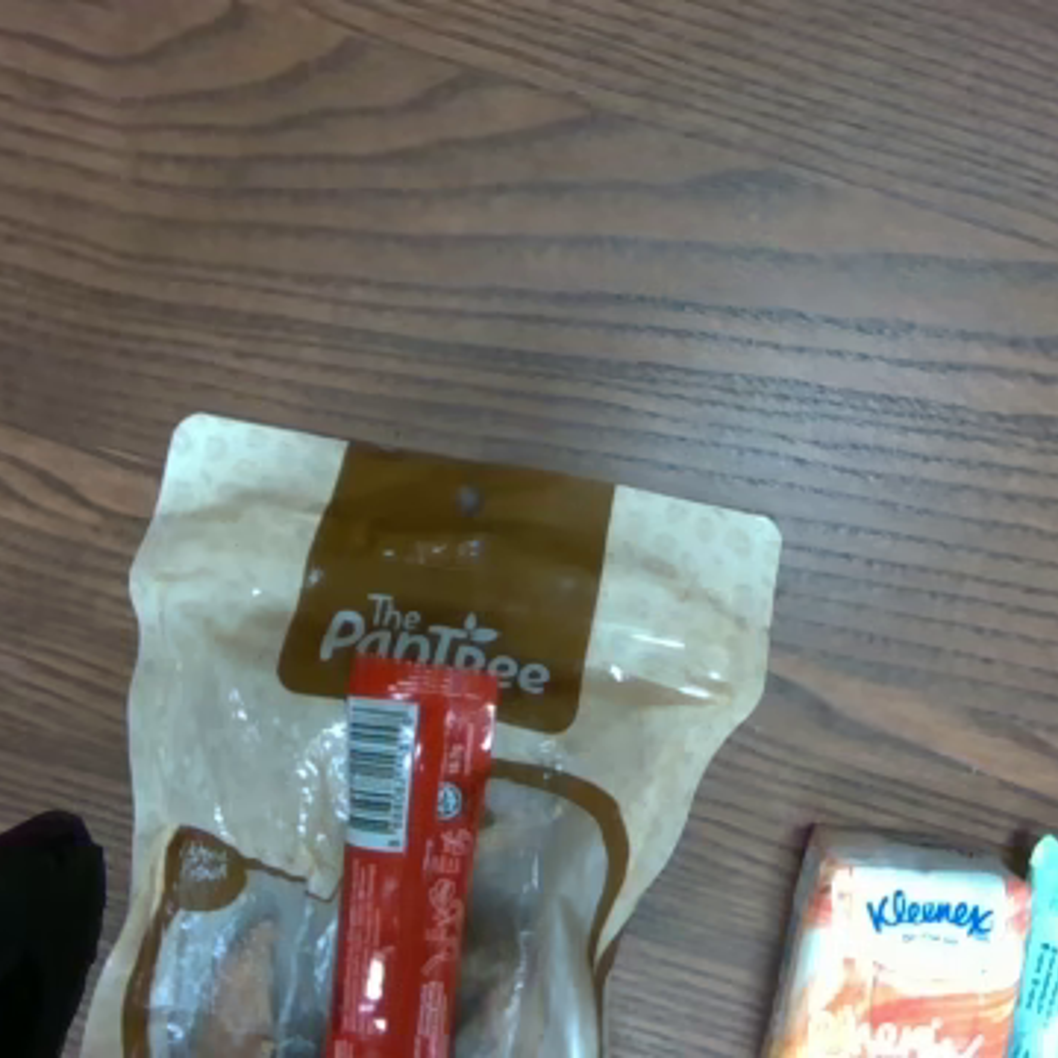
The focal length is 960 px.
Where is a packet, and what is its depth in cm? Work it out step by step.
Pixel: (900, 974)
Edges: (788, 939), (1019, 981)
Apparent size = √((1019 − 788)² + (981 − 939)²) = 235 px
Real size ≈ 5.5 cm
Depth = focal length × real size ÷ apparent size = 960 × 5.5 ÷ 235 = 22.5 cm
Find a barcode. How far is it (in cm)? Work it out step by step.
Pixel: (377, 718)
Edges: (382, 700), (382, 850)
Apparent size = 850 − 700 = 150 px
Real size ≈ 3.3 cm
Depth = focal length × real size ÷ apparent size = 960 × 3.3 ÷ 150 = 21.1 cm
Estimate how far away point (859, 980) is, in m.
0.22
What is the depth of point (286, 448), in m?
0.24
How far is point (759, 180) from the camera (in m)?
0.24
